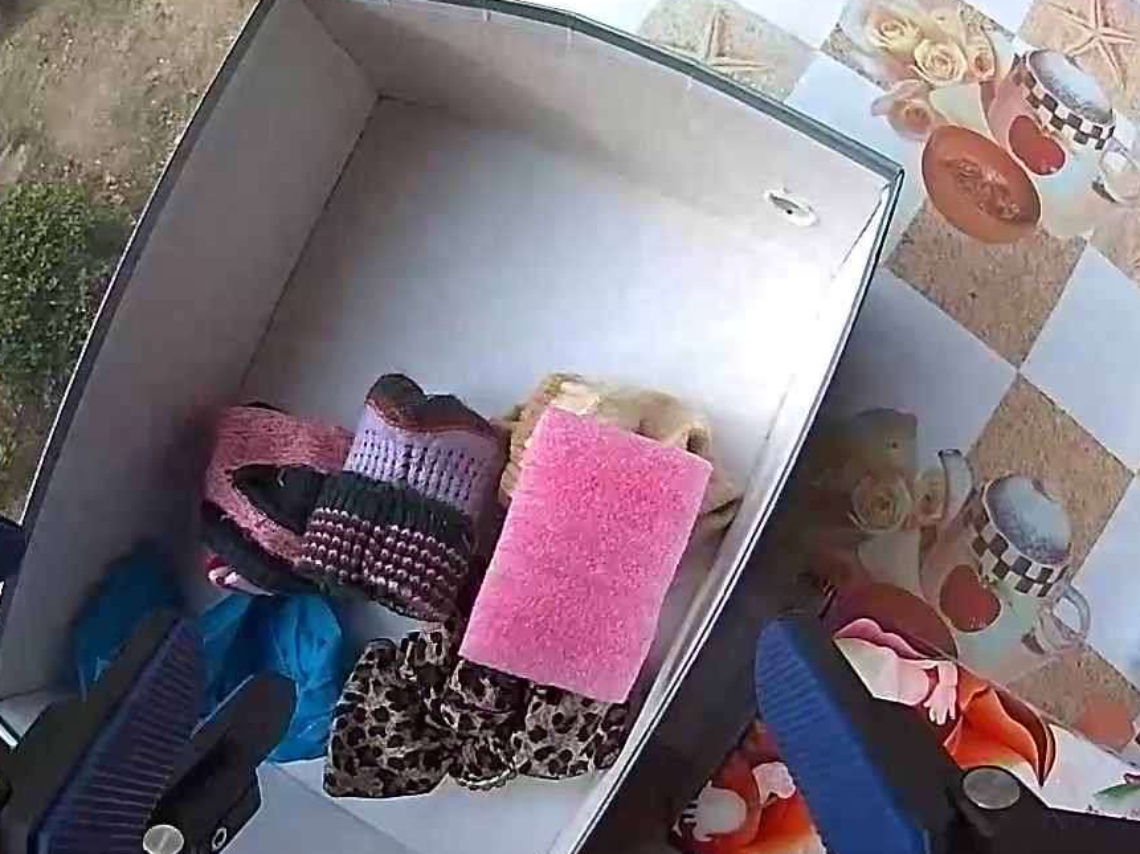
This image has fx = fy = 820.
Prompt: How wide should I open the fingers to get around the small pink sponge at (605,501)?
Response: Approx. 0.049m.

